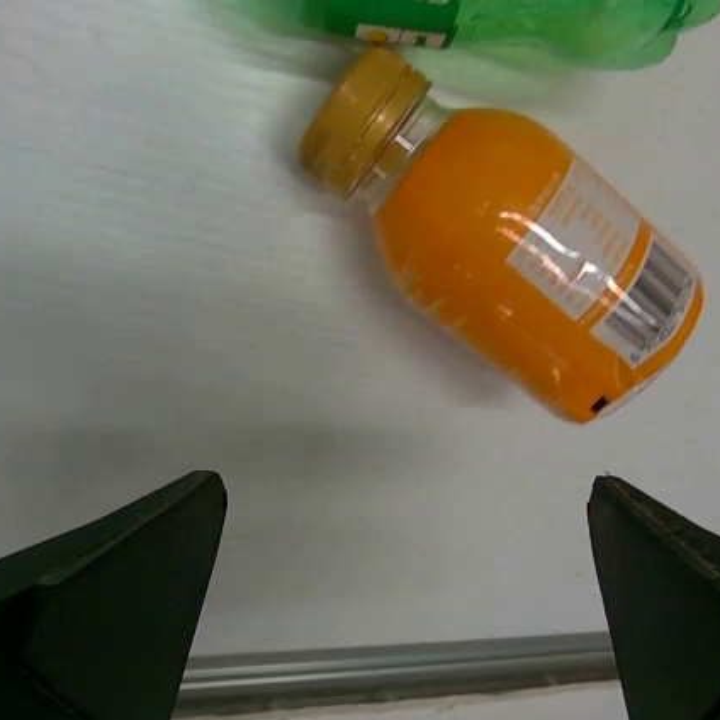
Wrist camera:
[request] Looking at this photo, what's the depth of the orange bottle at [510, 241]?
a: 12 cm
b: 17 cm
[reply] b
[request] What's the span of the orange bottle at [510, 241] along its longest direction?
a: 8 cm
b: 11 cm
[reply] b
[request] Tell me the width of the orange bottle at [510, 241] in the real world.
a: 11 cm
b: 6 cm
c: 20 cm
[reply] b
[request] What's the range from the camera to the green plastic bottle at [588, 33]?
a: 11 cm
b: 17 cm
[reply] b
